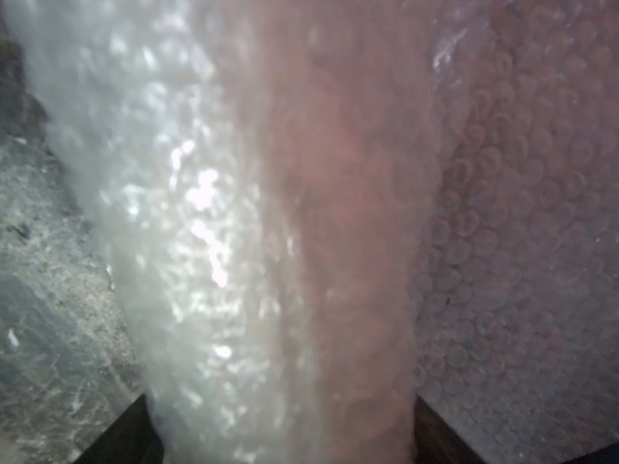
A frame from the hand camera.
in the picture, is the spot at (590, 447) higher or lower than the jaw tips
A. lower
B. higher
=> A.
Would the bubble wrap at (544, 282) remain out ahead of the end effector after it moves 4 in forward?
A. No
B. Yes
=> A.
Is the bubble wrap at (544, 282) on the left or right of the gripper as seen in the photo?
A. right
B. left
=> A.
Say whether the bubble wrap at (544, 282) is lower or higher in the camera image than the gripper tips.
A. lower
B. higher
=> B.
